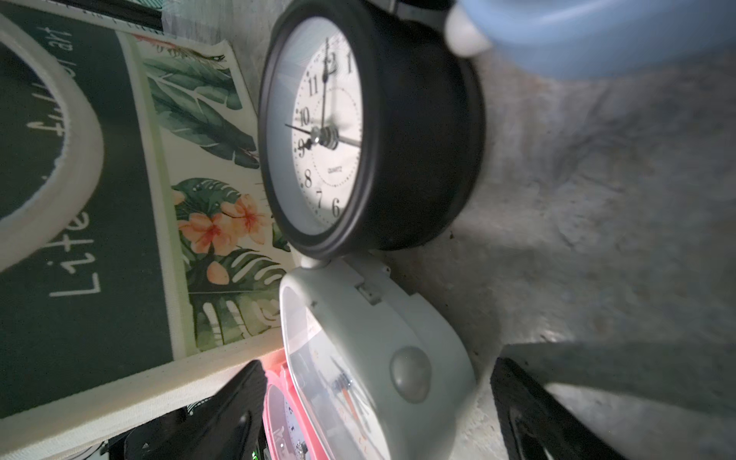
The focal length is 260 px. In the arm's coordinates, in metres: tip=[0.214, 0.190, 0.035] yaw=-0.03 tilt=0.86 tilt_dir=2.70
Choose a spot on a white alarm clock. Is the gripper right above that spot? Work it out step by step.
White alarm clock: at (374, 349)
Going straight down, the gripper lands at: (430, 338)
Gap right in the picture ≈ 0.008 m, ignoring height (the point only appears left of the landing spot because of the viewpoint)
Gap up in the picture ≈ 0.016 m, ignoring height (the point only appears below the landing spot because of the viewpoint)
Picture right, in the arm's axes = (cos(yaw), sin(yaw)) = (cos(-0.03), sin(-0.03)) = (1.000, -0.030)
Picture up, in the arm's axes = (-sin(yaw), cos(yaw)) = (0.030, 1.000)
Move = gap right * picture right + gap up * picture up = 0.008 * (1.000, -0.030) + 0.016 * (0.030, 1.000) = (0.008, 0.016) m
Goal = tip + move = (0.214, 0.190) + (0.008, 0.016) = (0.222, 0.206) m
Distance to move = sqrt(0.008^2 + 0.016^2) = 0.018 m
Lined up (within 0.02 m)? 0.018 < 0.02, so yes
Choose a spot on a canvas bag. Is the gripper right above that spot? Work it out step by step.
Canvas bag: at (207, 138)
Going straight down, the gripper lands at: (430, 338)
Gap right in the picture ≈ -0.173 m
Gap up in the picture ≈ 0.097 m
Picture right, in the arm's axes = (cos(yaw), sin(yaw)) = (cos(-0.03), sin(-0.03)) = (1.000, -0.030)
Picture up, in the arm's axes = (-sin(yaw), cos(yaw)) = (0.030, 1.000)
Move = gap right * picture right + gap up * picture up = -0.173 * (1.000, -0.030) + 0.097 * (0.030, 1.000) = (-0.170, 0.102) m
Goal = tip + move = (0.214, 0.190) + (-0.170, 0.102) = (0.044, 0.292) m
Distance to move = sqrt((-0.170)^2 + 0.102^2) = 0.198 m
Lined up (within 0.02 m)? 0.198 >= 0.02, so no
